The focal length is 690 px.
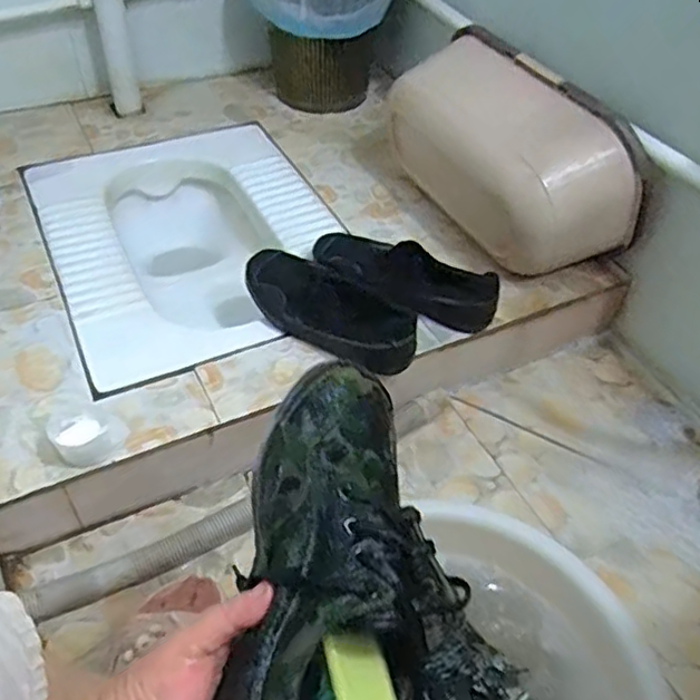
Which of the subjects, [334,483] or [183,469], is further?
[183,469]

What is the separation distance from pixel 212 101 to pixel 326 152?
25.9 cm

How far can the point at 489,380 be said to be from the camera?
38.35 inches

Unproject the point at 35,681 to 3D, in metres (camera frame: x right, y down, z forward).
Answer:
(-0.196, 0.206, 0.428)

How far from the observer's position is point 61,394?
2.631 ft

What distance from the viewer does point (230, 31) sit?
124.6cm

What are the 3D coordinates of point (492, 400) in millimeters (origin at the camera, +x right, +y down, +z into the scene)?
(199, 71, 964)

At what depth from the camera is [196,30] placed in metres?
1.24

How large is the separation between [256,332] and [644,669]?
0.55 m

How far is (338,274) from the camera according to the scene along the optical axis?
0.89m

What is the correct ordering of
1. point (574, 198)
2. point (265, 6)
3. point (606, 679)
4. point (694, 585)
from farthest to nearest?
point (265, 6) → point (574, 198) → point (694, 585) → point (606, 679)

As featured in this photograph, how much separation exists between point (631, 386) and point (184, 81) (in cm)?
94.0

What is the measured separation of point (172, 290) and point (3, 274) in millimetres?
266

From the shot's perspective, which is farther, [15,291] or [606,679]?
[15,291]

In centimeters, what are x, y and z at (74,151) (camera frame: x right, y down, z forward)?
(-46.1, -33.3, 115.3)

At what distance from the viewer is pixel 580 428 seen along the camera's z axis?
3.056 ft

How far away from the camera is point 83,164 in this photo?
3.733 ft

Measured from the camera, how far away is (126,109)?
4.186ft

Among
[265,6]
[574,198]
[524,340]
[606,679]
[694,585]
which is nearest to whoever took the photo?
[606,679]

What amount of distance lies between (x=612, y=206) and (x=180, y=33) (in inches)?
32.53

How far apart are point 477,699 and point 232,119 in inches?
40.30

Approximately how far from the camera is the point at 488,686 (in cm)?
61.2
